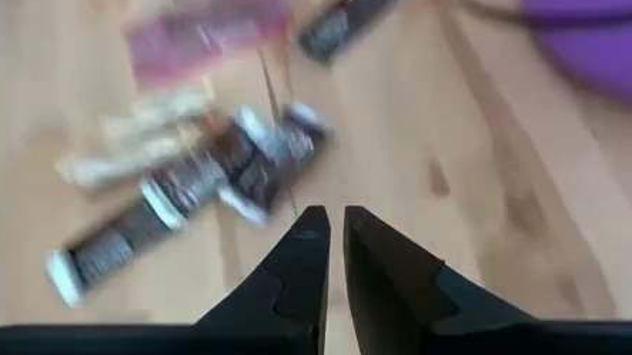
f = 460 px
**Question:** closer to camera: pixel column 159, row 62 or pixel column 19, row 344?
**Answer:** It looks like pixel column 19, row 344 is nearer.

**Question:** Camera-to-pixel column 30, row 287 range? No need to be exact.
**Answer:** Roughly 26 centimeters.

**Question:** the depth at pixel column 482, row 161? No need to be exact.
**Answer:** Roughly 27 centimeters from the viewpoint.

